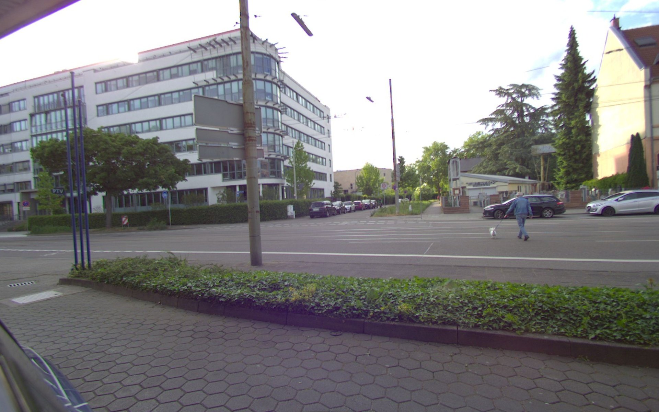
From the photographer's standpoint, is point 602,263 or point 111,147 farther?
point 111,147

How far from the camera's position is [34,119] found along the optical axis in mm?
51183

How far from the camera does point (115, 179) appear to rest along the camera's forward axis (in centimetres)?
3158

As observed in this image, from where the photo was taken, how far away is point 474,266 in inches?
337

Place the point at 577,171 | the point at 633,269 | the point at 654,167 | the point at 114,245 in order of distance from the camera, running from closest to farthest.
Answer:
the point at 633,269, the point at 114,245, the point at 654,167, the point at 577,171

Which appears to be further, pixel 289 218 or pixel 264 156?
pixel 289 218

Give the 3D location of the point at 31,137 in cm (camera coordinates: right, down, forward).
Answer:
(-4502, -1007, 5256)

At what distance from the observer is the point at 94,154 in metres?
33.0

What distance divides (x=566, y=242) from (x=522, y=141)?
69508 mm

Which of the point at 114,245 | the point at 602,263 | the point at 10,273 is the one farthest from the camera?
the point at 114,245

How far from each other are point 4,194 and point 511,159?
3541 inches

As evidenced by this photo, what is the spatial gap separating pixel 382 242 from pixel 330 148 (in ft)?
204

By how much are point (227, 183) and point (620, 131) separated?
40179 millimetres

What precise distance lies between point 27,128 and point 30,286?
198ft

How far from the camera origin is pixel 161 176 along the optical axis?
30.5 metres

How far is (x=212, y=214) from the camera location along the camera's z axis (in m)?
32.8

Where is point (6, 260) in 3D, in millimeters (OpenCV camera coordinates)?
(-13966, 2381, 15032)

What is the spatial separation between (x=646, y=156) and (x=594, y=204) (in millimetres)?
9870

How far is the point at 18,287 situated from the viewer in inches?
325

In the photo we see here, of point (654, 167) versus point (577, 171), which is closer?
point (654, 167)

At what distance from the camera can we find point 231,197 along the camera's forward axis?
38.2 meters

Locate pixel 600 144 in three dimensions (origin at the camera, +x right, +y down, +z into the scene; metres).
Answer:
(28.51, -6.13, 35.40)

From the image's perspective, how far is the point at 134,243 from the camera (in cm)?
1911
